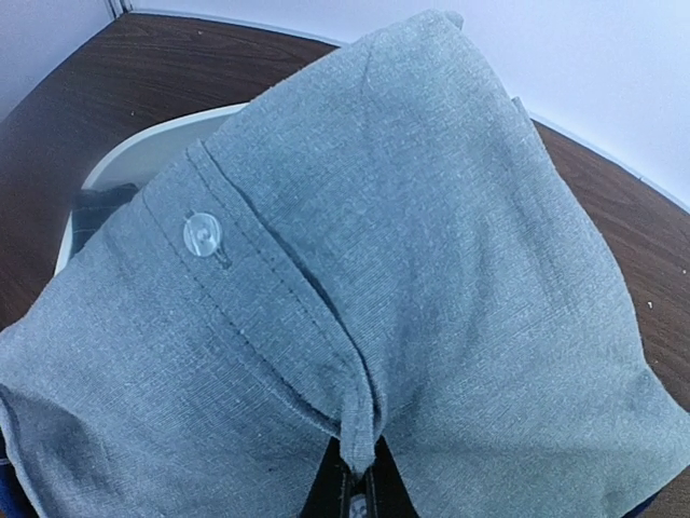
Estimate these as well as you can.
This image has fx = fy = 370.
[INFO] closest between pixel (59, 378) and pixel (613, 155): pixel (59, 378)
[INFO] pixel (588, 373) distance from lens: 10.0cm
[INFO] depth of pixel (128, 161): 19.6cm
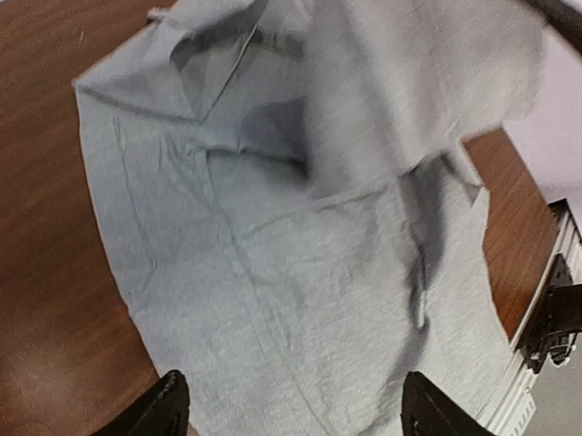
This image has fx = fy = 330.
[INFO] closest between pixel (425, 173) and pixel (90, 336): pixel (90, 336)
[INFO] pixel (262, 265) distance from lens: 24.9cm
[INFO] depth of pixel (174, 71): 27.0cm
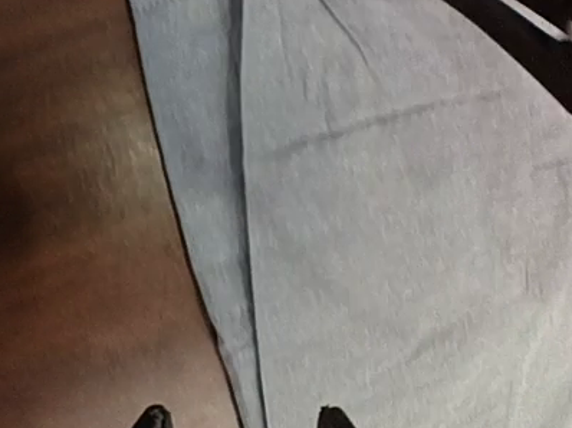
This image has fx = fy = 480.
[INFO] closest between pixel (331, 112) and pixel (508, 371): pixel (331, 112)
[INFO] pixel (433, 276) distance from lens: 21.3cm
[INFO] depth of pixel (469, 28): 22.1cm
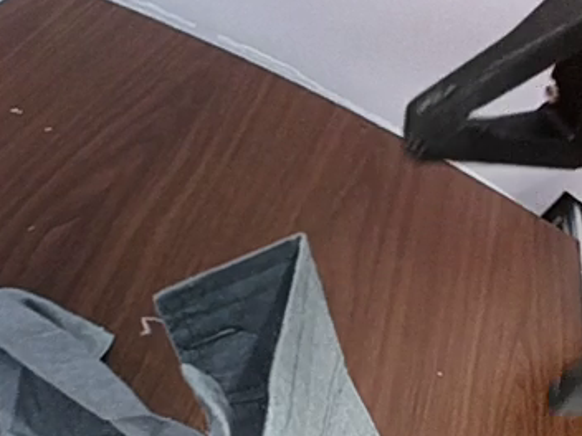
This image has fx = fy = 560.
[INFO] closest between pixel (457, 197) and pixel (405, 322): pixel (405, 322)
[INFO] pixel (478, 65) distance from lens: 12.8cm
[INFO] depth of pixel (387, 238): 48.0cm
